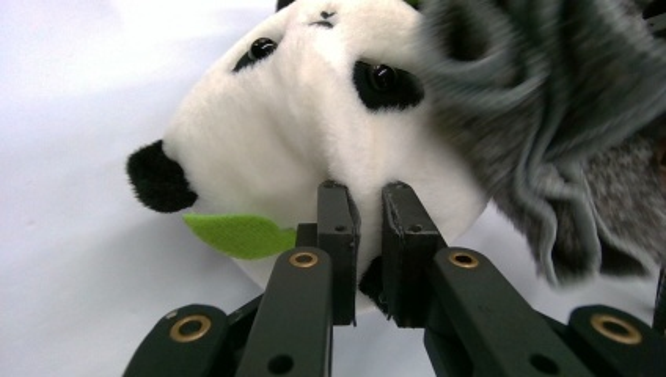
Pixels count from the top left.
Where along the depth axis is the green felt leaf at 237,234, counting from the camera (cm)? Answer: 12.2 cm
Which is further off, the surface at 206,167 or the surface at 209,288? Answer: The surface at 209,288
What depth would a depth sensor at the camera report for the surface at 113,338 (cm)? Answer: 13.8 cm
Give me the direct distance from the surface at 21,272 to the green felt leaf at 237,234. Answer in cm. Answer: 9.4 cm
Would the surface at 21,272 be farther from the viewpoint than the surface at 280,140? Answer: Yep
